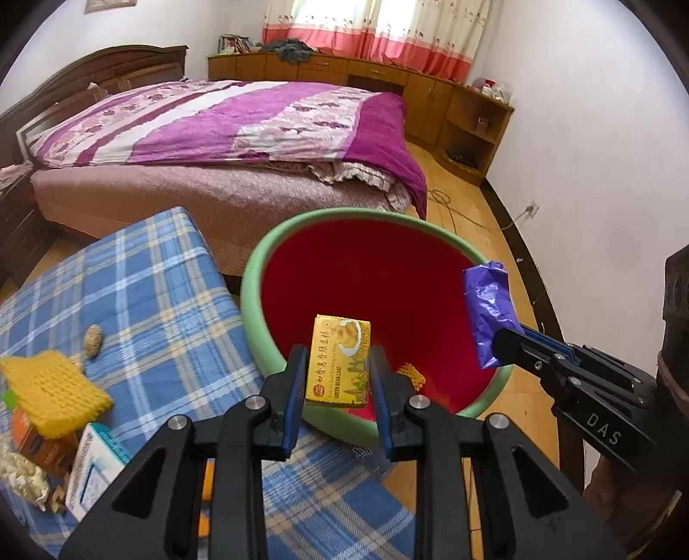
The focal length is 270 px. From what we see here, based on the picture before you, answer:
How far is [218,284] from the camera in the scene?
0.232 metres

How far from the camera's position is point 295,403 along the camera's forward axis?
7.9 cm

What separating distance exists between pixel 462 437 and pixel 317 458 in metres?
0.122

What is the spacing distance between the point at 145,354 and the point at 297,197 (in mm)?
458

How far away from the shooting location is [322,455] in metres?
0.149

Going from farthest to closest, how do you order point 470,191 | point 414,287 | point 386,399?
point 470,191
point 414,287
point 386,399

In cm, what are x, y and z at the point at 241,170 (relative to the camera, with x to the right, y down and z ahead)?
(-24.5, -27.8, 57.2)

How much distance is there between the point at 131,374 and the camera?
0.154 m

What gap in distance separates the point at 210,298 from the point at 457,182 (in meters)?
2.220

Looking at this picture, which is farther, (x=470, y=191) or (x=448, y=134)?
(x=448, y=134)

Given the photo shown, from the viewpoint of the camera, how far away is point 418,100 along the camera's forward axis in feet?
6.808

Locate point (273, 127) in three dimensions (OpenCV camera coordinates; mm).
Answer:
(-175, -401, 574)

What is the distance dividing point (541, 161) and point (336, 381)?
5.811ft

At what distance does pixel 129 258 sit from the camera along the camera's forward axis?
230 millimetres

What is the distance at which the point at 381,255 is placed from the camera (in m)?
0.322

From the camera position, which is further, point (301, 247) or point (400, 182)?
point (400, 182)

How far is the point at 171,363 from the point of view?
0.171 m

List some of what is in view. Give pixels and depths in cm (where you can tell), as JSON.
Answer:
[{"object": "peanut", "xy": [92, 340]}, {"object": "crumpled purple wrapper", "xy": [488, 301], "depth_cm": 16.0}, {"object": "small yellow box", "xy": [340, 366], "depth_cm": 11.3}, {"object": "yellow foam net", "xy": [51, 391]}, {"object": "bed", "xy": [215, 129], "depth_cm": 59.2}, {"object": "blue plaid table", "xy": [163, 276], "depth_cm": 22.4}]
